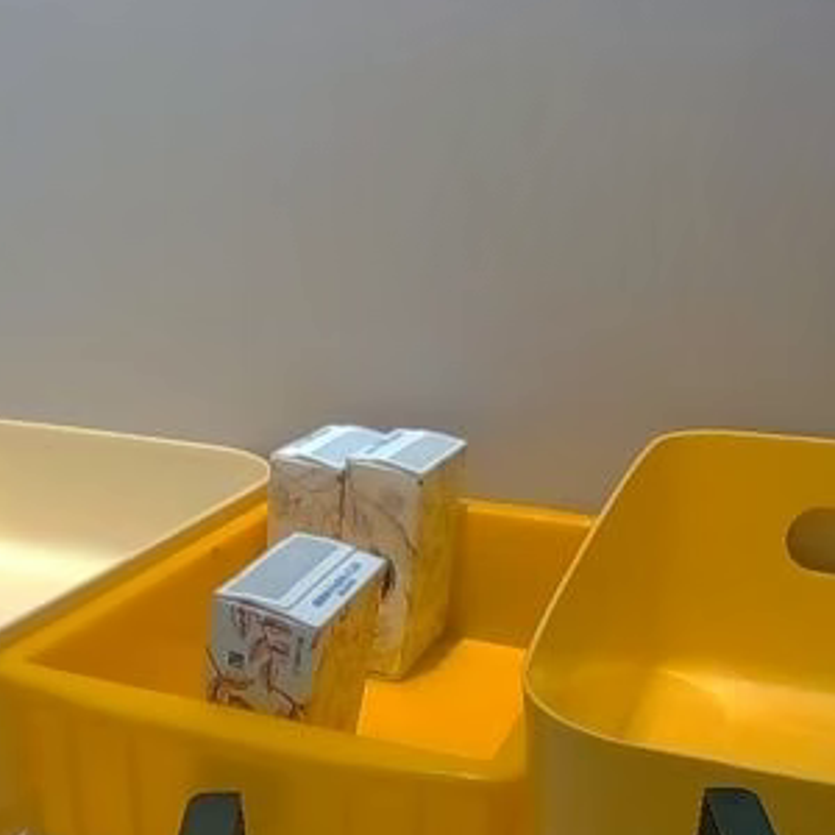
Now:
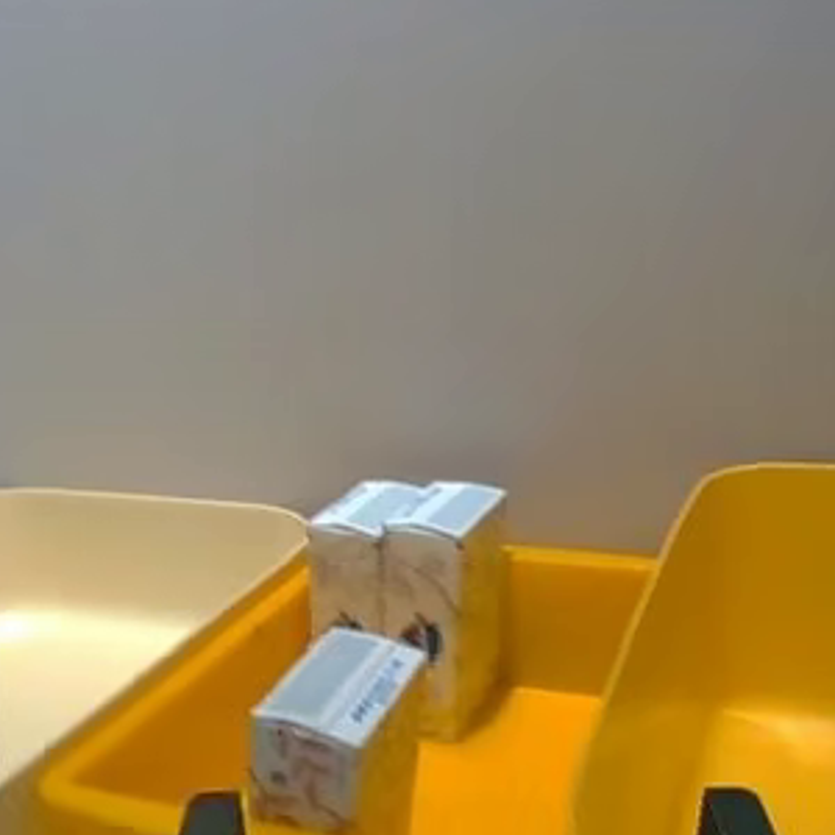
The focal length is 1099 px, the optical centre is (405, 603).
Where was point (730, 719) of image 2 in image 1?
[665, 677]
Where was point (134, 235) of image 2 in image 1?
[120, 167]
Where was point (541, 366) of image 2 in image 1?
[509, 323]
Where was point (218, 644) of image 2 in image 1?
[176, 558]
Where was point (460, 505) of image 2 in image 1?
[422, 448]
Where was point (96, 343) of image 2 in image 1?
[71, 274]
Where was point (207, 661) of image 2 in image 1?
[164, 571]
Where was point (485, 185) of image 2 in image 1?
[469, 142]
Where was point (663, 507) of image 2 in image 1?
[617, 470]
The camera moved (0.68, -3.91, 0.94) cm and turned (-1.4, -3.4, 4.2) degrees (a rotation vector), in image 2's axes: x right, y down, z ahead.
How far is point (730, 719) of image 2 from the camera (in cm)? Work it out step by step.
In image 1: (665, 677)
Lens distortion: small
With the camera's turn undone = (665, 677) rotated by (1.4, 3.4, -4.2) degrees = (738, 629)
Shift in y = 629 - 719 = -90 px
Pixels from centre = 629 - 603 = 26 px
Depth = (focal length * move down - pixels from centre * move ahead) / shift = (1099 * (-3.91) - 26 * 0.94) / (-90) = (-4297.09 - 24.44) / (-90) = -4321.53 / (-90) = 48.0 cm
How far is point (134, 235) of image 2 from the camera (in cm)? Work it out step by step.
In image 1: (120, 167)
Lens distortion: small
With the camera's turn undone = (120, 167) rotated by (1.4, 3.4, -4.2) degrees = (154, 162)
Shift in y = 162 - 235 = -73 px
Pixels from centre = 162 - 603 = -441 px
Depth = (focal length * move down - pixels from centre * move ahead) / shift = (1099 * (-3.91) - (-441) * 0.94) / (-73) = (-4297.09 - (-414.54)) / (-73) = -3882.55 / (-73) = 53.2 cm
